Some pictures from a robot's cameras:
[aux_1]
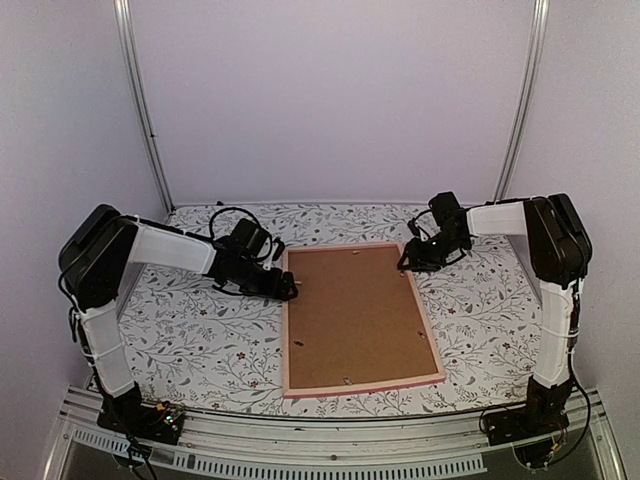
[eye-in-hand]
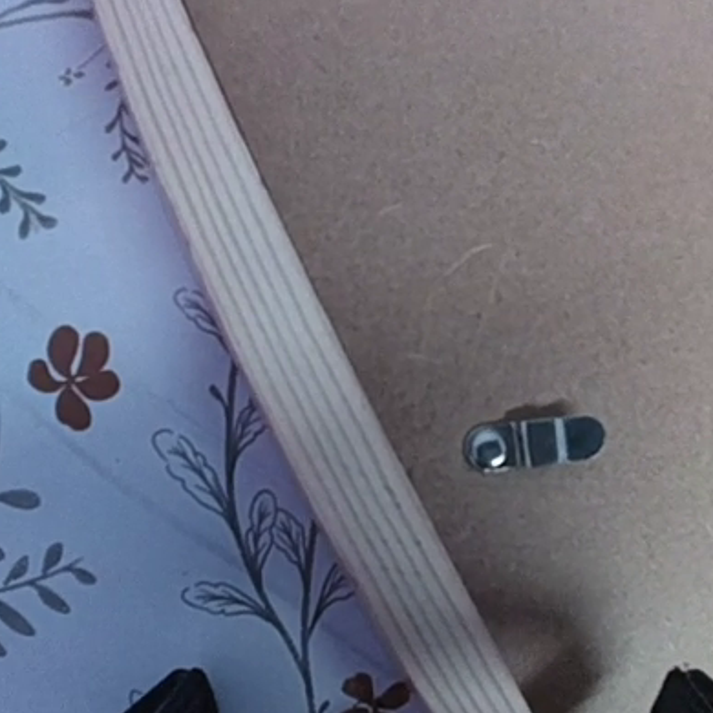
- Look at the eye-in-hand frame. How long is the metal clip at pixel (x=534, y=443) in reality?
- About 3 cm, I think.
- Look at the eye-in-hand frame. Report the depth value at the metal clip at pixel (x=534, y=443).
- 11 cm, roughly.
